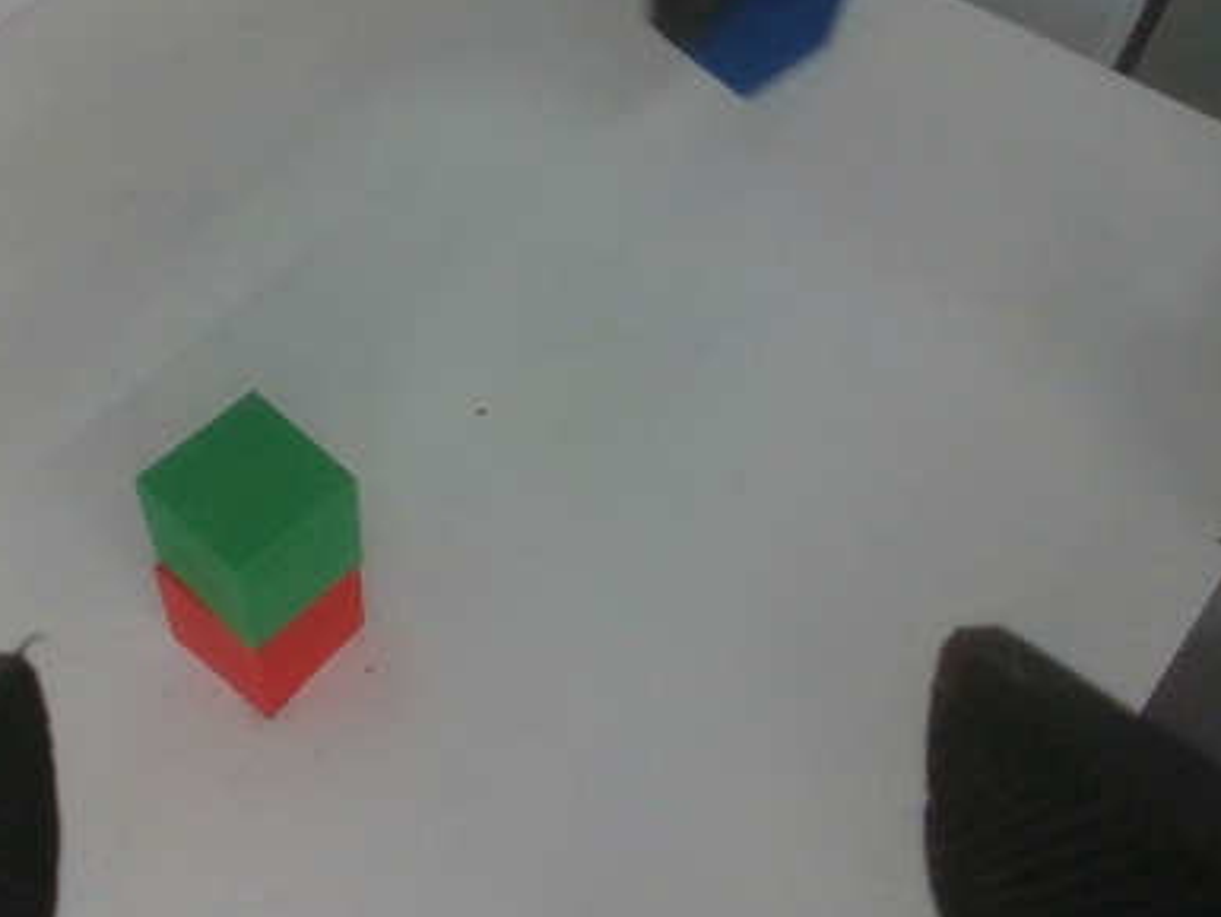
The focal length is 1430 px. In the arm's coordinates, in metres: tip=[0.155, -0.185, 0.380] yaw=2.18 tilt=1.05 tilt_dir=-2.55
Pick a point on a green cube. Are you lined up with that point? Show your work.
Green cube: pixel (245, 496)
Where the gripper would land if it went straight down: below the image
Offset right in the image ~ -0.062 m
Offset up in the image ~ 0.199 m
Image right, in the arm's axes = (cos(yaw), sin(yaw)) = (cos(2.18), sin(2.18)) = (-0.572, 0.820)
Image up, in the arm's axes = (-sin(yaw), cos(yaw)) = (-0.820, -0.572)
Move = offset right * image right + offset up * image up = -0.062 * (-0.572, 0.820) + 0.199 * (-0.820, -0.572) = (-0.128, -0.165) m
New position = tip + move = (0.155, -0.185) + (-0.128, -0.165) = (0.027, -0.350) m
Distance to move = sqrt((-0.128)**2 + (-0.165)**2) = 0.209 m
Lined up (within 0.02 m)? 0.209 >= 0.02, so no
